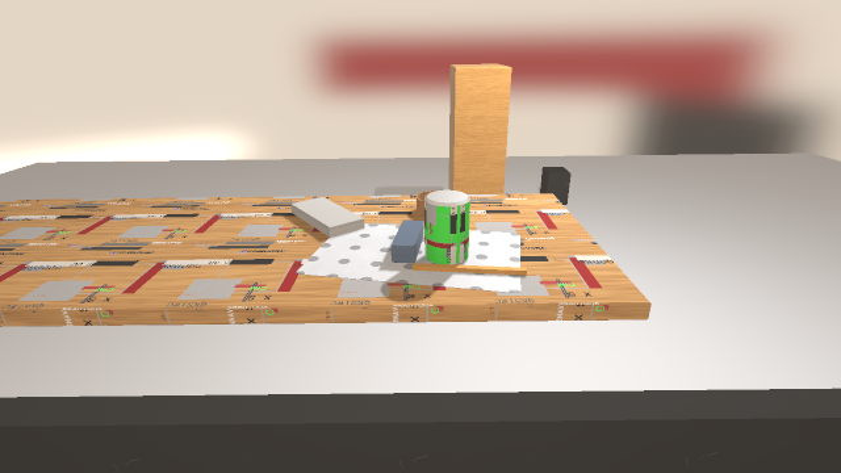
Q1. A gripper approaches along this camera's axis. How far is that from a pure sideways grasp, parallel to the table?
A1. about 23 degrees

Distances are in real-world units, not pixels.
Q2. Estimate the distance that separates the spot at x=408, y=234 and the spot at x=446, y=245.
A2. about 0.091 metres

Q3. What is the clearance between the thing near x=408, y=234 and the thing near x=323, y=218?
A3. about 0.087 metres

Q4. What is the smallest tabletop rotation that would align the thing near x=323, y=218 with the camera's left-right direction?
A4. about 52 degrees

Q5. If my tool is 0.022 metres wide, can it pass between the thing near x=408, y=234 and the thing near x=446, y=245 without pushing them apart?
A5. no

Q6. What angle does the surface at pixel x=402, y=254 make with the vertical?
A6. about 0 degrees

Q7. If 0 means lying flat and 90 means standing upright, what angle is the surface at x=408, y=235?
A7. about 0 degrees

